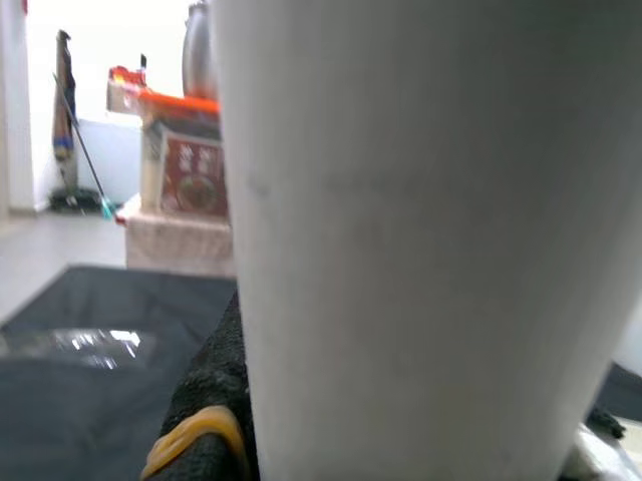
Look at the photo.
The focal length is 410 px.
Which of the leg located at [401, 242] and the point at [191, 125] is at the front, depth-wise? the leg located at [401, 242]
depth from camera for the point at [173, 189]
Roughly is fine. 88 centimeters
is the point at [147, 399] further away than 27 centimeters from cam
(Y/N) Y
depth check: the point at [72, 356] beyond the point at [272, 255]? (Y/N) Y
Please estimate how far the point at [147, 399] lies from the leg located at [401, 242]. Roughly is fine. 38 centimeters
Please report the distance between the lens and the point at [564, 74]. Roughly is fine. 4 centimeters
